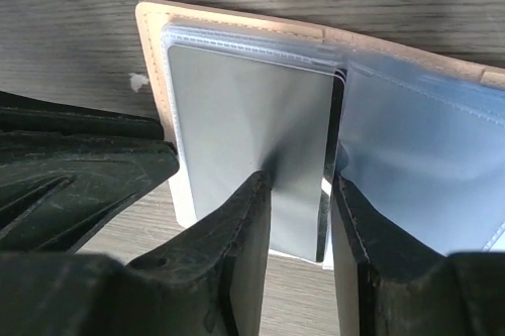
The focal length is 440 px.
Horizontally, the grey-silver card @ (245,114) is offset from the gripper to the left.
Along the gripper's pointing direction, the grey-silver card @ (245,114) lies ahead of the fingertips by 1 cm.
